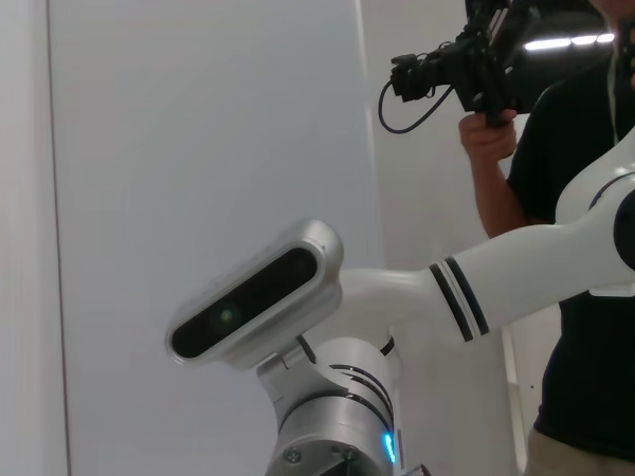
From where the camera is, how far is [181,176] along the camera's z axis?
78.5 centimetres

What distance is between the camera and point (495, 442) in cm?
162.8

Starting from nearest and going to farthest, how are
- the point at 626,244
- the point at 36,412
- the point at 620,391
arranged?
the point at 626,244 < the point at 36,412 < the point at 620,391

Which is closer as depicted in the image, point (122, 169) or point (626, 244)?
point (626, 244)

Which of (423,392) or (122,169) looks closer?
(122,169)

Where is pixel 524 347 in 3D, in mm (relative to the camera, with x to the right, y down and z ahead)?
(540, 287, 1697)

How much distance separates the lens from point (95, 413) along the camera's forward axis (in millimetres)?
755

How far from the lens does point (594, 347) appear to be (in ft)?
3.357

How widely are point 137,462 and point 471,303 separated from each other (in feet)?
1.452

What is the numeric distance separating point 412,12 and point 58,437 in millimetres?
1296

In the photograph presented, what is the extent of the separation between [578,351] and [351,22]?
63.7 cm

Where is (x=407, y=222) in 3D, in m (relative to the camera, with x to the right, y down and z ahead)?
(0.227, -0.039, 1.620)

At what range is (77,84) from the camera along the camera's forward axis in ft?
2.620

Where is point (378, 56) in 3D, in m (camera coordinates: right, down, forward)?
(0.151, -0.451, 1.612)

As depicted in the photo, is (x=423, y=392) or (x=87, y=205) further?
(x=423, y=392)

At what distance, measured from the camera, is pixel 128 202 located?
2.566 ft

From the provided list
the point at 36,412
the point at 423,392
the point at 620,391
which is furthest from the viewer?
the point at 423,392

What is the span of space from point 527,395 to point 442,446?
264 mm

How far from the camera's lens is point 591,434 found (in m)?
1.024

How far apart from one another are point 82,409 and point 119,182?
273mm

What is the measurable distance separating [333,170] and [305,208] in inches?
2.29

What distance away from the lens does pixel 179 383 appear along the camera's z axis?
0.757 m

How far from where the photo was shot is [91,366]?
29.98 inches
